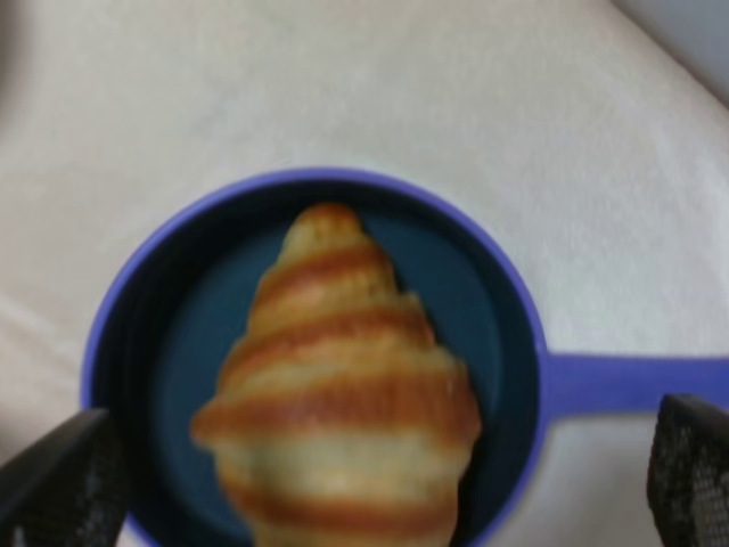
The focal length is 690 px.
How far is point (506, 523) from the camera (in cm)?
27.0
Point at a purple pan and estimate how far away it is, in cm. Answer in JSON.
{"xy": [171, 318], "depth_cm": 24.0}
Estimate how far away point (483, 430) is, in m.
0.241
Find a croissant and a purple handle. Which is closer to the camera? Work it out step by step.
Croissant: at (340, 424), depth ≈ 17.7 cm
Purple handle: at (583, 384), depth ≈ 22.4 cm
Comparison: 17.7 < 22.4
Closer to the camera: croissant
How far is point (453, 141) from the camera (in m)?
0.249
